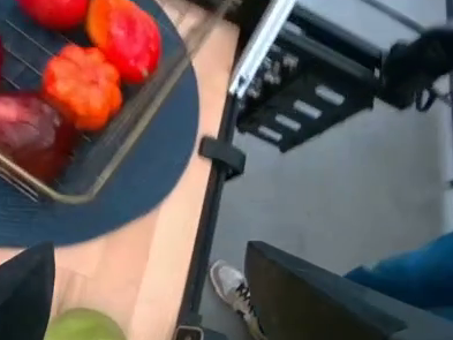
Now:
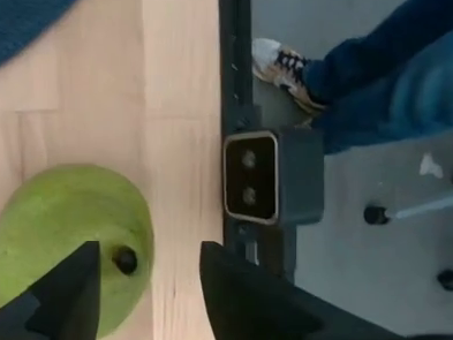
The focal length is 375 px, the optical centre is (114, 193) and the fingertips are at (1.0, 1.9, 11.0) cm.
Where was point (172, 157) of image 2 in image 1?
[146, 326]
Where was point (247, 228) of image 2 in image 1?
out of view
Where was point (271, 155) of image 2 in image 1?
out of view
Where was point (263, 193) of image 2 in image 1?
out of view
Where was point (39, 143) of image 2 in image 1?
[76, 291]
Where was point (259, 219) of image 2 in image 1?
out of view
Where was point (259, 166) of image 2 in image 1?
out of view
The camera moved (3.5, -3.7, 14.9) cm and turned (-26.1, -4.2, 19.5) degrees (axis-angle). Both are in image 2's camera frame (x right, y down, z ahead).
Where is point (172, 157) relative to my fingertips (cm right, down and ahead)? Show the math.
Match in image 1: (146, 326)
Lens distortion: small, but the point shifts too little to triangulate reliably
Depth ≈ 20.2 cm
Right of the camera = (x − centre x) × depth / focal length = (172 − 114) × 20.2 / 375 = 3.1 cm
Down from the camera = (y − centre y) × depth / focal length = (157 − 193) × 20.2 / 375 = -1.9 cm
Offset = (right, down, depth) − fingertips = (3.1, -1.9, 20.2) − (1.0, 1.9, 11.0) = (2.1, -3.8, 9.2) cm
Would the fingertips close on that exact spot? no
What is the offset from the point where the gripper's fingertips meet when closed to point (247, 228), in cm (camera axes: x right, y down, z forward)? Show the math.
Match in image 1: out of view, so can't triangulate
Depth ≈ 20.1 cm
Right of the camera = (x − centre x) × depth / focal length = (247 − 114) × 20.1 / 375 = 7.1 cm
Down from the camera = (y − centre y) × depth / focal length = (228 − 193) × 20.1 / 375 = 1.9 cm
Offset = (right, down, depth) − fingertips = (7.1, 1.9, 20.1) − (1.0, 1.9, 11.0) = (6.1, 0.0, 9.1) cm
Would the fingertips close on that exact spot? no
